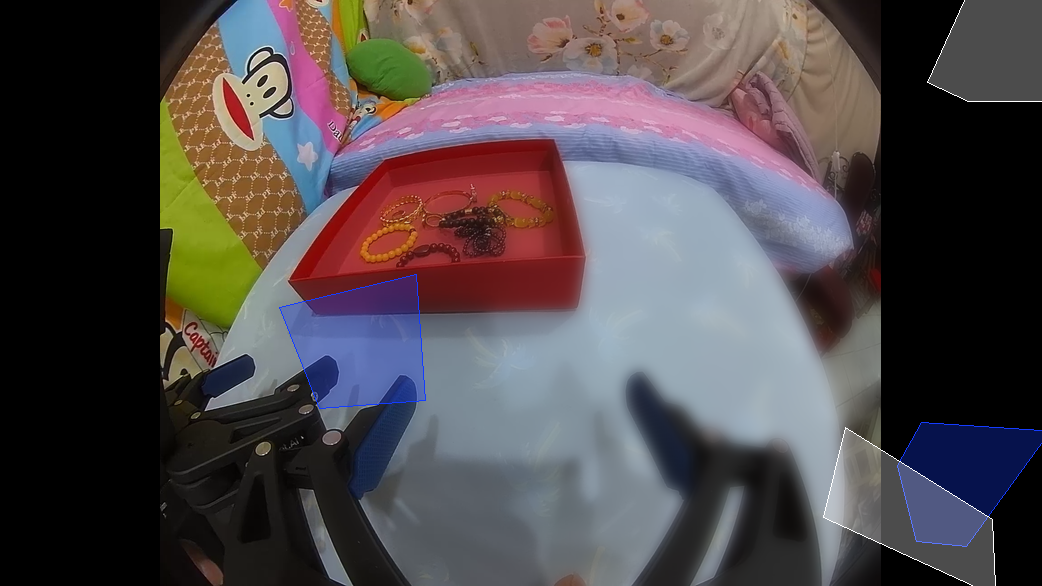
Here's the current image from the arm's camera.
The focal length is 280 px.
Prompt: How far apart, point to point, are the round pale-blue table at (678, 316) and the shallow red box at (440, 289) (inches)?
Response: 7.0

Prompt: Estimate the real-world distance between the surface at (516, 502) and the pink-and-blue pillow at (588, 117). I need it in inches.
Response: 22.3

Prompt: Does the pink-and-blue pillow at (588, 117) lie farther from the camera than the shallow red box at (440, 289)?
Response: Yep

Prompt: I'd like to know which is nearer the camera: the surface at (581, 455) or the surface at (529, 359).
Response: surface at (581, 455)

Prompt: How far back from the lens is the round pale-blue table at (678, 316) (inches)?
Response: 7.5

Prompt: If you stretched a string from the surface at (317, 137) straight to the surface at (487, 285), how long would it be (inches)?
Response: 20.5

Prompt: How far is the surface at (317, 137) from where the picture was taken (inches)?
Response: 14.2

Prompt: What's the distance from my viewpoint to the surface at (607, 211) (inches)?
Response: 11.0

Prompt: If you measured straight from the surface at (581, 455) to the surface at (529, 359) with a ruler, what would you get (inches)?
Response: 2.8

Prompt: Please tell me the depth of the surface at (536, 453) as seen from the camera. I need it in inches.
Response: 5.6

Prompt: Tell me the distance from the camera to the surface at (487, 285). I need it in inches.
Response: 7.1

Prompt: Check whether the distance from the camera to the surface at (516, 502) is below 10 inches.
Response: Yep

